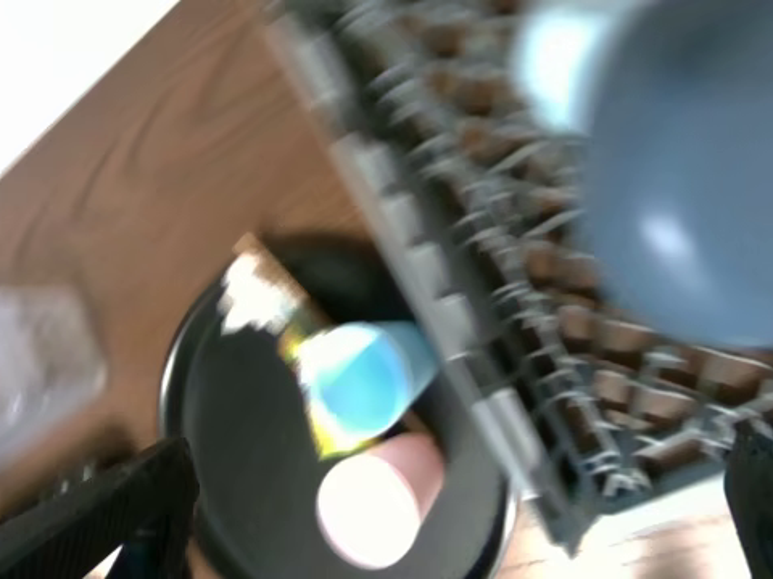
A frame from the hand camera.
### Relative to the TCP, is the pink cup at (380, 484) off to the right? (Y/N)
N

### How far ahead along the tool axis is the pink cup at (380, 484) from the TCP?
about 200mm

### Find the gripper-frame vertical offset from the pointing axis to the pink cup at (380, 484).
down: 204mm

